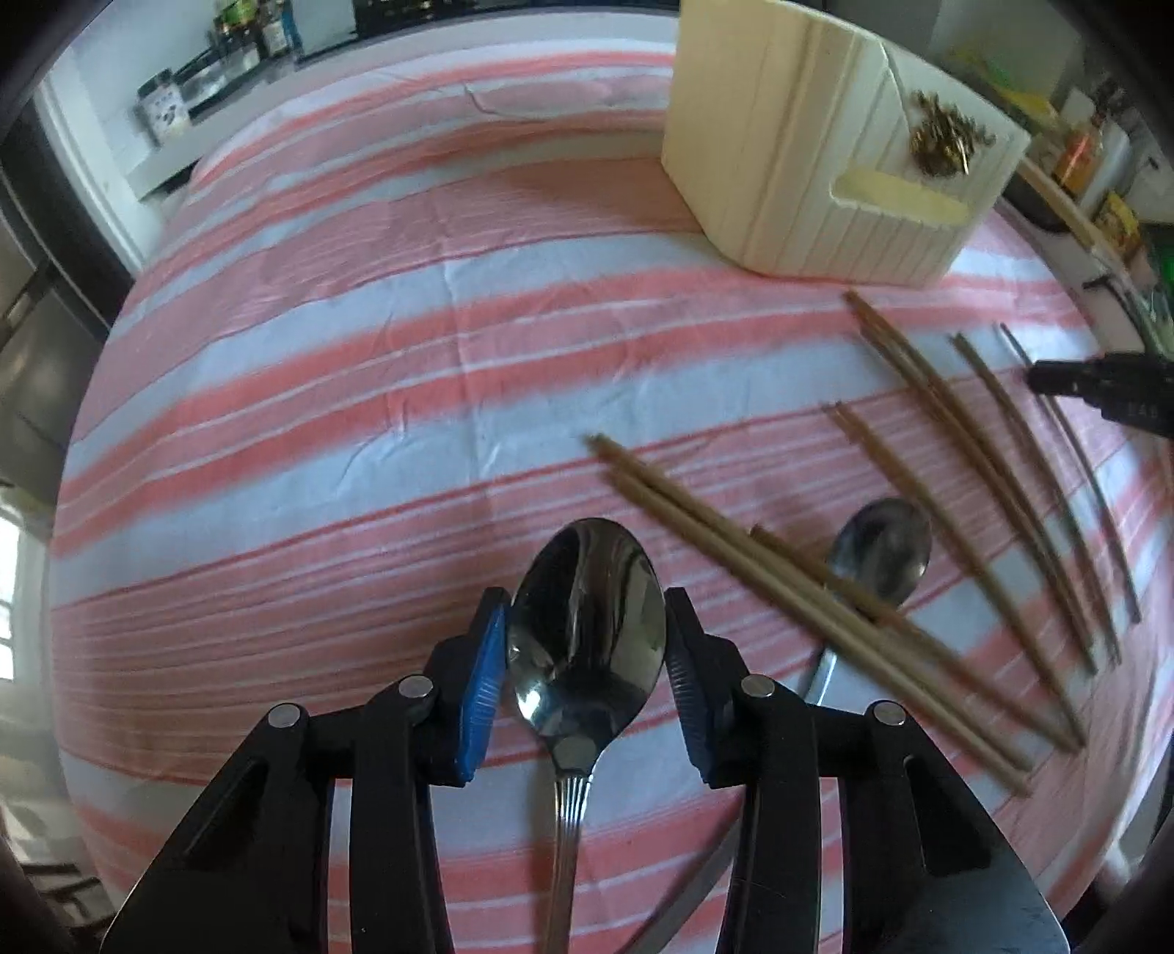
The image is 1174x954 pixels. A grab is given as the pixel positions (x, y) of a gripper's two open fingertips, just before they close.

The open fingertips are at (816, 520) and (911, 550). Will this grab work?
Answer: Yes

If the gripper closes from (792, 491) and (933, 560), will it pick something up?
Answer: Yes

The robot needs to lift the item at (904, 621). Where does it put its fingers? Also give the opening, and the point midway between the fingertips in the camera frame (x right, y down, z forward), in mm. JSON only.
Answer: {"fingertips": [[781, 495], [944, 613]], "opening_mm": 77, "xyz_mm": [93, 24, 123]}

